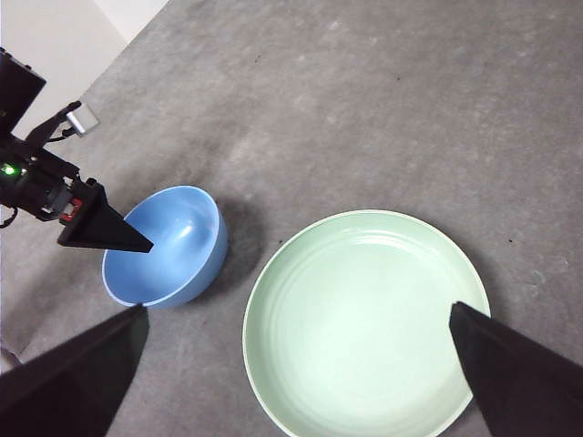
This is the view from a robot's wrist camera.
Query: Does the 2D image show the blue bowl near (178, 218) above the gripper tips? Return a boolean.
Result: True
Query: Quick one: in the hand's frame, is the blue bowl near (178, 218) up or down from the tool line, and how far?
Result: Down by 99 millimetres
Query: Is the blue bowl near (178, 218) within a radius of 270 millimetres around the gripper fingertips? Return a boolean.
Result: False
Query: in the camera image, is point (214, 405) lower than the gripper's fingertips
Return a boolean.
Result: True
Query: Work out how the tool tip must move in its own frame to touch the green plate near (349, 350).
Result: Right by 41 millimetres / down by 152 millimetres / forward by 171 millimetres
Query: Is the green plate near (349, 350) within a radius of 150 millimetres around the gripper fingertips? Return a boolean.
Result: False
